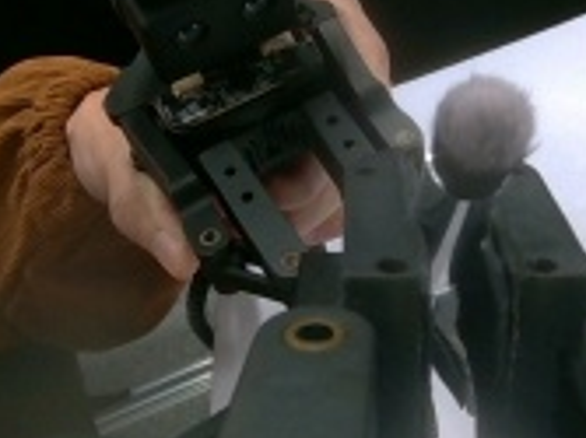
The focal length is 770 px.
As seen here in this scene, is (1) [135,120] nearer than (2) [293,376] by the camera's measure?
No

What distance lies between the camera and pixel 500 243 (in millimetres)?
81

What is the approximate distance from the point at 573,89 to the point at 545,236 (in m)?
0.368

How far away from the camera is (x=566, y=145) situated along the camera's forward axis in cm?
37.3

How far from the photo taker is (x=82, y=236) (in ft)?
1.069

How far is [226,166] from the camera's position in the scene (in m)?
0.205

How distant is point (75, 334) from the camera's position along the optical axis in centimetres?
36.5

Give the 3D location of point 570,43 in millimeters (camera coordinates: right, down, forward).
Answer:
(176, -112, 464)

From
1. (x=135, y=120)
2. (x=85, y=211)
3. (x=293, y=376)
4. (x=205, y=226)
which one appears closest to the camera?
(x=293, y=376)

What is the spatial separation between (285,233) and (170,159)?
0.132 feet

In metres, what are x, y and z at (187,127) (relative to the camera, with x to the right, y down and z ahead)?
(-0.028, -0.025, 0.211)

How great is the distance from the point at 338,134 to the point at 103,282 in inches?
6.86

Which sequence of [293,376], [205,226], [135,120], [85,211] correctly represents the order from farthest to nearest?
[85,211] > [135,120] > [205,226] > [293,376]

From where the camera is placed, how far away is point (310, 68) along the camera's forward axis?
21.3cm

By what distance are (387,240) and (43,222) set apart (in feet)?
0.865

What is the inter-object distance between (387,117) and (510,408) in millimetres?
132

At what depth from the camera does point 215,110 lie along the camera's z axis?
21.1cm

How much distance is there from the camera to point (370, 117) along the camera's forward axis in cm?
20.3

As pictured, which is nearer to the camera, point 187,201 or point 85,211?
point 187,201

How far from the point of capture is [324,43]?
21.7cm

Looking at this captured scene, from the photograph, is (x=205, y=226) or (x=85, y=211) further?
(x=85, y=211)

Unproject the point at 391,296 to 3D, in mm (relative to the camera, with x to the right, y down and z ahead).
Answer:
(10, 8, 77)

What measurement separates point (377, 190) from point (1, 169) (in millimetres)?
268
